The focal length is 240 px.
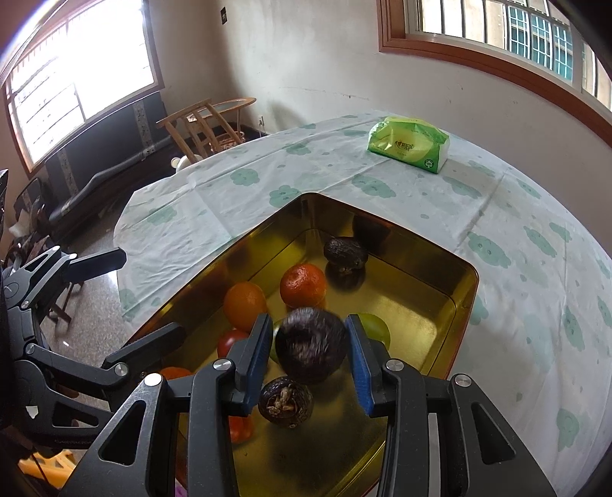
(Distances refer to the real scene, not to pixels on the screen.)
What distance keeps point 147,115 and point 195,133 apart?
142.1 cm

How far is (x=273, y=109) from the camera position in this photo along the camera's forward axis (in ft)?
5.15

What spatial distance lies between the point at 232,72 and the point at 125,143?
1.30 m

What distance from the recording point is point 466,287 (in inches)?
6.12

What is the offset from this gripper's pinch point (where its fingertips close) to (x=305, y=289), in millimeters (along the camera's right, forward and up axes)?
(-2, 47, 13)

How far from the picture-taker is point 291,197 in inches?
11.96

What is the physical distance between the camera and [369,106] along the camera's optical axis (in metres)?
0.88

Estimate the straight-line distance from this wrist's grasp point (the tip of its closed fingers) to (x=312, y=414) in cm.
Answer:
7.3

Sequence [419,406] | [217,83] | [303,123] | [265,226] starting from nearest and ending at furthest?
[419,406]
[265,226]
[303,123]
[217,83]

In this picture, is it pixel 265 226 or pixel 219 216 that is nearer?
pixel 265 226

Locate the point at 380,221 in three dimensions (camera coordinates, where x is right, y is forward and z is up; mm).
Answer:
(62, 191, 31)

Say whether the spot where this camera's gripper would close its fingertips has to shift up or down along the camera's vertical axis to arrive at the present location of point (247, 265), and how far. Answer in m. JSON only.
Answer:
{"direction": "up", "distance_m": 0.030}

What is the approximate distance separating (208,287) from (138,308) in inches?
4.45

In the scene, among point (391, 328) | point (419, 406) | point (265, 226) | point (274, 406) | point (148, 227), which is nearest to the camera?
point (419, 406)

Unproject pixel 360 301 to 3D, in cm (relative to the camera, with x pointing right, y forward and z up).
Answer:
(4.6, 19.7, -3.6)

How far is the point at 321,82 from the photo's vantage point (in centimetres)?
102.2

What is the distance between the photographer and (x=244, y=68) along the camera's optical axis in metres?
1.54

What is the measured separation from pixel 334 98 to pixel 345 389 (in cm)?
128.9

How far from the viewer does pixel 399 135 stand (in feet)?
1.09

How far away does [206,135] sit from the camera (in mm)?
1102

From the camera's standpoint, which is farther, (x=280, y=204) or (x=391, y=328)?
(x=280, y=204)

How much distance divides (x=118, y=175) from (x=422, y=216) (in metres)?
2.34

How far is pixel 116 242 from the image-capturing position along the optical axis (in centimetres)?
28.4

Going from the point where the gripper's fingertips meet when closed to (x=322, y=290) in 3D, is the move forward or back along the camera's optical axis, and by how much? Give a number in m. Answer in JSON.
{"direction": "forward", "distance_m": 0.051}

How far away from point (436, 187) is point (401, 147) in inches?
3.75

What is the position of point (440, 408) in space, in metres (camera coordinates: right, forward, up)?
(0.047, 0.061, -0.053)

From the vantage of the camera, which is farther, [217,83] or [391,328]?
[217,83]
